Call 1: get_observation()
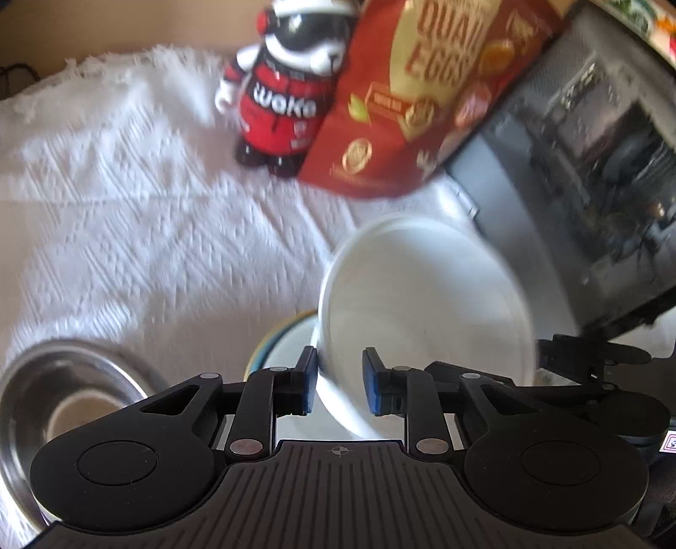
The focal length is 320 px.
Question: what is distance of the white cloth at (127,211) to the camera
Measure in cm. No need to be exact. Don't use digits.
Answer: Twenty-eight centimetres

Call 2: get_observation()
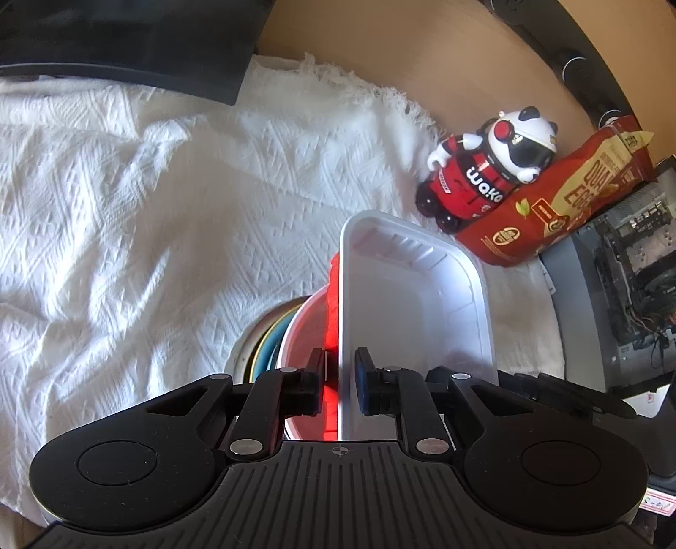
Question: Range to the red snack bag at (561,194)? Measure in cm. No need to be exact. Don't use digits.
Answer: Thirty-five centimetres

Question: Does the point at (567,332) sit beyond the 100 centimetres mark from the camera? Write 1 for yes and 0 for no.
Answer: 0

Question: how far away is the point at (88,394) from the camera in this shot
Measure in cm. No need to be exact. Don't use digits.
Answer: Nineteen centimetres

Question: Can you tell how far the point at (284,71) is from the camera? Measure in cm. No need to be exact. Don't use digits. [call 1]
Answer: Twenty-four centimetres

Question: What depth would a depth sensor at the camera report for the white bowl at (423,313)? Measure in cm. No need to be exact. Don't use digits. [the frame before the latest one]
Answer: Seventeen centimetres

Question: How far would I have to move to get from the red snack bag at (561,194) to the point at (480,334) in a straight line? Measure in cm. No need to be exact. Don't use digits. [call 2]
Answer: Thirty-one centimetres

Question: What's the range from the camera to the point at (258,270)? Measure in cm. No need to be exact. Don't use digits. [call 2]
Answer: Thirty-two centimetres

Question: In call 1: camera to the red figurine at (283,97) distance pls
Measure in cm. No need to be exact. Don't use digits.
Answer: Twenty-six centimetres

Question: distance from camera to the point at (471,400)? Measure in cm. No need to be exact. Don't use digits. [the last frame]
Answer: Eight centimetres

